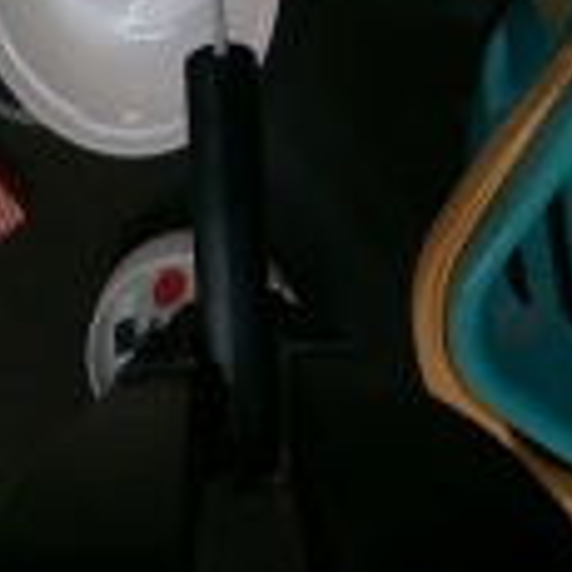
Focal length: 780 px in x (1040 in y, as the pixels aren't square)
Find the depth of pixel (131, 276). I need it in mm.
380 millimeters
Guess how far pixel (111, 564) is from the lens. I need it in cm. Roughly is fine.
8 centimeters
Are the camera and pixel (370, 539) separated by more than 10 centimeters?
nope
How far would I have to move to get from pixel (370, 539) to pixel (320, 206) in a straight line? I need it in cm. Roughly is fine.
32 centimeters
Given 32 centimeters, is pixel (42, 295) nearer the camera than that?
nope
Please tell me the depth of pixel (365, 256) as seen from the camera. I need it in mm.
410 millimeters
